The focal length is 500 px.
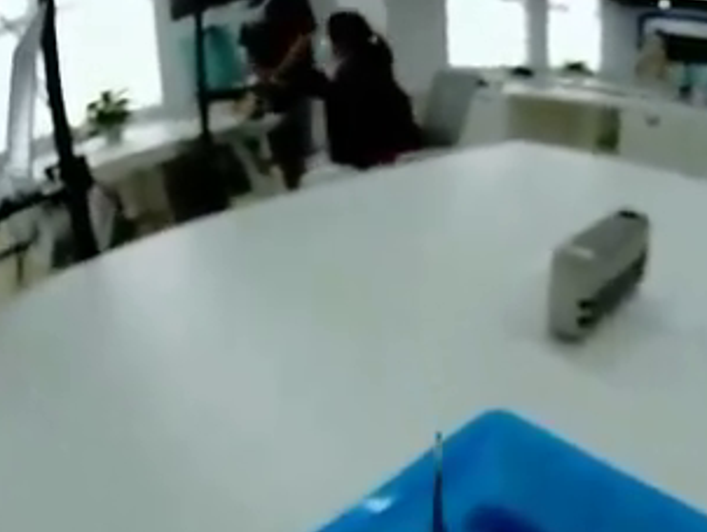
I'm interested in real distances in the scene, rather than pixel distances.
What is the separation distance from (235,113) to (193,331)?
2.031 meters

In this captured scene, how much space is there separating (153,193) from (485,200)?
7.936 ft

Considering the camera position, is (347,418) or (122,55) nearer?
(347,418)

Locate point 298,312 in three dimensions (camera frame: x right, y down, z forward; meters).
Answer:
(-0.045, 0.037, 0.399)

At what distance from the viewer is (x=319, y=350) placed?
0.345 meters

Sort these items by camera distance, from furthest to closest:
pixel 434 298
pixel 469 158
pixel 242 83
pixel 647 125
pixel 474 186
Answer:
pixel 647 125
pixel 242 83
pixel 469 158
pixel 474 186
pixel 434 298

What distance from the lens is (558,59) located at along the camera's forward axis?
5.076 meters

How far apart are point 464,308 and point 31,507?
33.7 cm

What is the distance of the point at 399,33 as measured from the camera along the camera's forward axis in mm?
3526

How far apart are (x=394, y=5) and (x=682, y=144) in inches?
93.34

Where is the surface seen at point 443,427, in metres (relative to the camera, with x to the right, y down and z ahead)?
(0.048, 0.088, 0.258)

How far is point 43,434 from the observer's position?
0.281 m

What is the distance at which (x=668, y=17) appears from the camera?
4.412 metres

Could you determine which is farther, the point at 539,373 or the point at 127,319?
the point at 127,319

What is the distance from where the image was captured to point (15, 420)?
0.973ft

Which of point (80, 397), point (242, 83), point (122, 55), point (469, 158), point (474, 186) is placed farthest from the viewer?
point (122, 55)

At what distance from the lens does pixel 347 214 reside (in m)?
0.630

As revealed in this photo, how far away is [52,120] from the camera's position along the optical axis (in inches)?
27.17

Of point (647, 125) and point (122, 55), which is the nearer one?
point (647, 125)

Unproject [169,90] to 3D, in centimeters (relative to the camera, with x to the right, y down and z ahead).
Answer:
(-153.1, -144.7, 370.0)

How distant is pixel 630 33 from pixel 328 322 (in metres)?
6.292

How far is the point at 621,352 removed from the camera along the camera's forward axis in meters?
0.298

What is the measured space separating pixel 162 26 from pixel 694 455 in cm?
427.3
